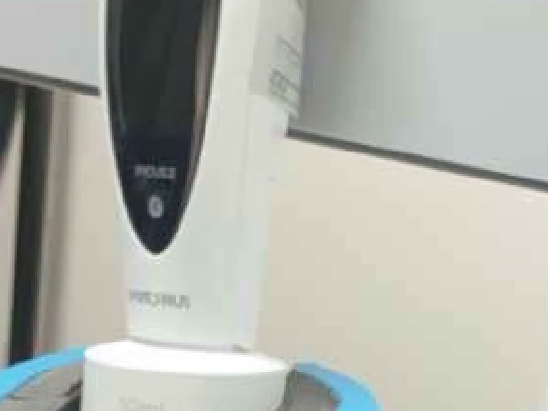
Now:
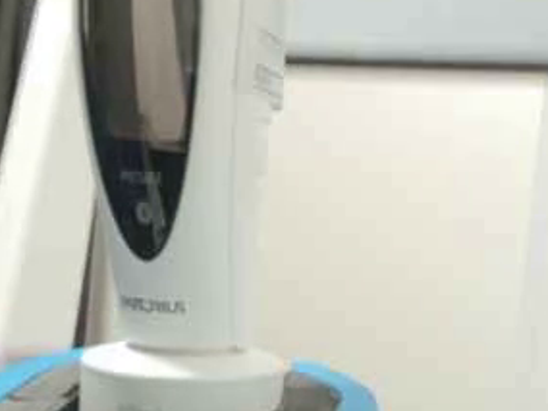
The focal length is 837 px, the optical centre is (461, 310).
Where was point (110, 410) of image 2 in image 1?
moved
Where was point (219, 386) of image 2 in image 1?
moved
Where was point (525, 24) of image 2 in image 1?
out of view
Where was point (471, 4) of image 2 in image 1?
out of view
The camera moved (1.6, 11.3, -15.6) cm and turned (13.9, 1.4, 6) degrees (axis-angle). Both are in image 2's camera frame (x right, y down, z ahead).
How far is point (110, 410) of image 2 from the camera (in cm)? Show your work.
Same point in image 1: it moved, so can't triangulate
Depth ≈ 10.8 cm
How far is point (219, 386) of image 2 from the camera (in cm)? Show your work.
Same point in image 1: it moved, so can't triangulate
Depth ≈ 10.8 cm
